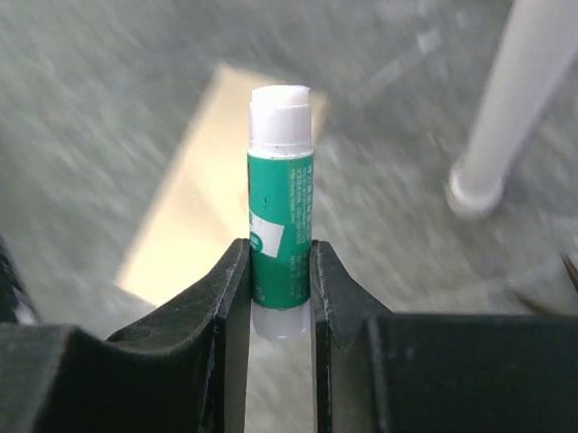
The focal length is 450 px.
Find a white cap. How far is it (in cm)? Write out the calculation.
Location: (281, 102)
Edge pixels: (281, 85), (281, 155)
Span in the image = 155 - 85 = 70 px
True span ≈ 1.9 cm
Distance = focal length · true span / span in the image = 450 · 1.9 / 70 = 12.2 cm
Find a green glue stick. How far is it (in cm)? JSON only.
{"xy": [281, 147], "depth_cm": 12.3}
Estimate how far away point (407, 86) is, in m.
0.388
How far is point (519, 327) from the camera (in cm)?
3.3
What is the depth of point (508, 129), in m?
0.207
